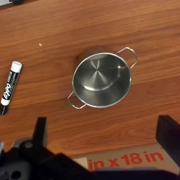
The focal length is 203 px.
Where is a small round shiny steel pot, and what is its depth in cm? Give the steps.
Pixel: (104, 83)
Opposite edges: (75, 71), (130, 85)
Size in the image = √((130 - 75)² + (85 - 71)²) = 57 px
True size ≈ 10.0 cm
Depth = focal length × true size / size in the image = 203 × 10.0 / 57 = 35.6 cm
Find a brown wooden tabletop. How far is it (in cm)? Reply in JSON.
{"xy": [45, 91], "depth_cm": 41.4}
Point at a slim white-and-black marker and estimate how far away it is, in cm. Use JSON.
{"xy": [10, 88], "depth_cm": 39.5}
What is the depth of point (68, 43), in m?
0.372
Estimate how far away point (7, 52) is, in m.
0.385
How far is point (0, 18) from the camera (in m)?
0.359
